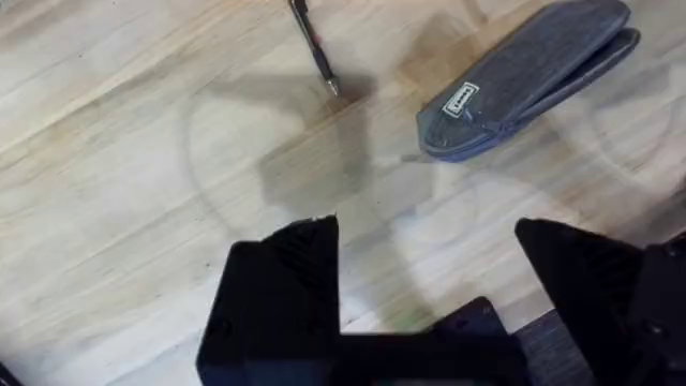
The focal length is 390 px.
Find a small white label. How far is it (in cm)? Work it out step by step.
Position in the image: (453, 107)
Edge pixels: (450, 114), (472, 83)
Apparent size = √((472 − 450)² + (114 − 83)²) = 38 px
Actual size ≈ 3.9 cm
Depth = focal length × actual size / apparent size = 390 × 3.9 / 38 = 40.0 cm
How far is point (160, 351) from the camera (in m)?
0.461
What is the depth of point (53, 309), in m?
0.438
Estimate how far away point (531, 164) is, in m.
0.472
